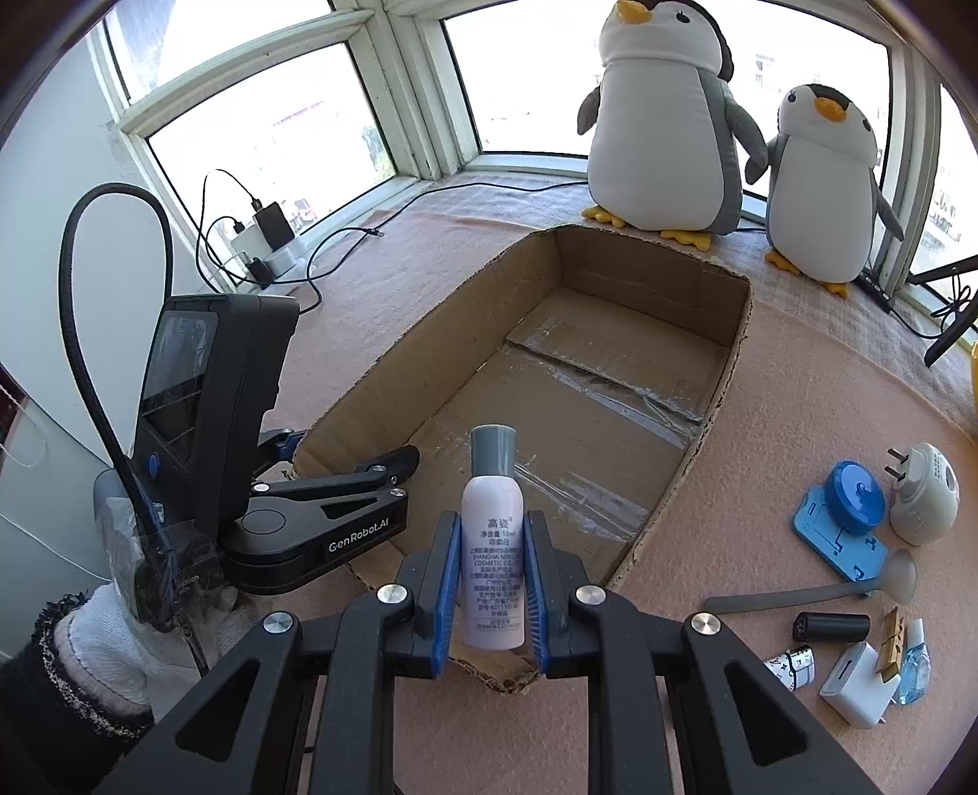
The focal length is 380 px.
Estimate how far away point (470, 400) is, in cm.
25.8
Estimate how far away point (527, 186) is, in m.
0.48
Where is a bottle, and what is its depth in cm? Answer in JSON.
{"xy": [494, 594], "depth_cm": 10.3}
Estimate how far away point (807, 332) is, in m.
0.23
